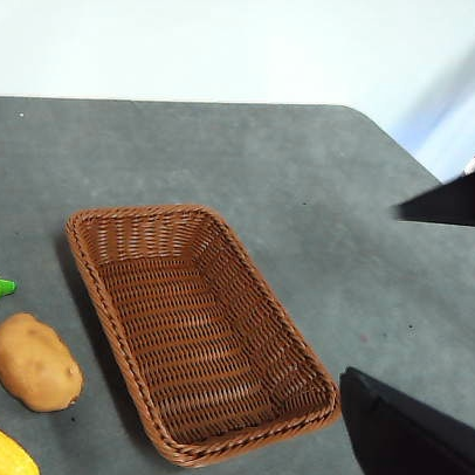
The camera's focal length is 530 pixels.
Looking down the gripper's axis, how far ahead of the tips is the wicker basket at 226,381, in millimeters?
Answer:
Approx. 354 millimeters.
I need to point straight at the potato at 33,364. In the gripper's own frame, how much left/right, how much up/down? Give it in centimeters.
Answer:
Shift 10.6 centimeters to the left and 14.4 centimeters down.
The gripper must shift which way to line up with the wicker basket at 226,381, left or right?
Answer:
Easy: right.
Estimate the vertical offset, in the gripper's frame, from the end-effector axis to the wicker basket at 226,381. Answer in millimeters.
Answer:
The gripper should go 213 millimeters down.
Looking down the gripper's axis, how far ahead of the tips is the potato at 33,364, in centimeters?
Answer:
Approx. 26.8 centimeters.
